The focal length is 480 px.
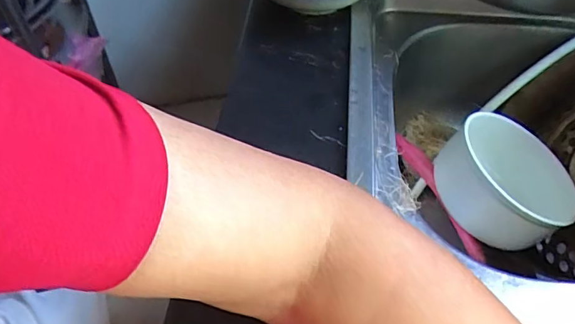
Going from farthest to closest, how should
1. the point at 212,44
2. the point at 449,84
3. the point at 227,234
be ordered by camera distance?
the point at 212,44 > the point at 449,84 > the point at 227,234

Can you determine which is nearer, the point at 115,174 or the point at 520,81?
the point at 115,174

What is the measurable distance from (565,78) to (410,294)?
14.55 inches

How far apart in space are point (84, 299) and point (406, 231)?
0.34 m

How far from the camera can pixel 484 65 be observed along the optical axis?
0.49 m

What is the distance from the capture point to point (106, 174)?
0.552 ft

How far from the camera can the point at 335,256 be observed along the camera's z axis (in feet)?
0.71

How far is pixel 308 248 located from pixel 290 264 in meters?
0.01

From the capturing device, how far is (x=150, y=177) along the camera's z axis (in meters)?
0.18

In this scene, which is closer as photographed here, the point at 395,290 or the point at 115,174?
the point at 115,174

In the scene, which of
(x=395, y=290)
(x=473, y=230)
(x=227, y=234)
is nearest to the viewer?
(x=227, y=234)

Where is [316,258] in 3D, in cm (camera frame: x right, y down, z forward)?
(1.3, 4.3, 22.0)

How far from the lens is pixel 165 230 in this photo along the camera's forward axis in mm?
180

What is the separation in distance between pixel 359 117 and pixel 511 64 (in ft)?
0.76

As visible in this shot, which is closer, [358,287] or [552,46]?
[358,287]

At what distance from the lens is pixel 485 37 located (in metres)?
0.47

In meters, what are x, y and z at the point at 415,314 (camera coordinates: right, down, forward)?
(0.057, 0.068, 0.215)

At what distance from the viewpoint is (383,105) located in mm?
392

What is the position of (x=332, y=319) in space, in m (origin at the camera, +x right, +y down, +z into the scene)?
(0.021, 0.072, 0.225)

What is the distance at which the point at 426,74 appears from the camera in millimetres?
510

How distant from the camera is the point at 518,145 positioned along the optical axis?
18.13 inches

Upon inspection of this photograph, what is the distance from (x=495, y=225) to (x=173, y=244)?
0.32 metres

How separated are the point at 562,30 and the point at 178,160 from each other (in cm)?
43.2
